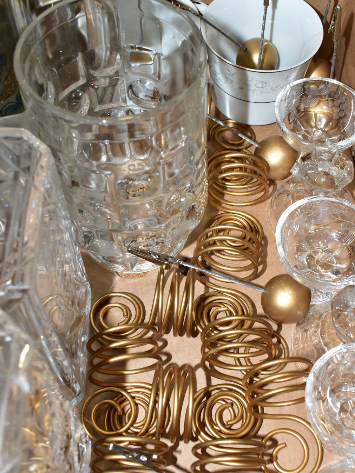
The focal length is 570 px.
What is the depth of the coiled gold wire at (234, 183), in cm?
52.7
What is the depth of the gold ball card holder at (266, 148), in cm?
53.1
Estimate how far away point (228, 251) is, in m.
0.48
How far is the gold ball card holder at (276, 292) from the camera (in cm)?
44.2
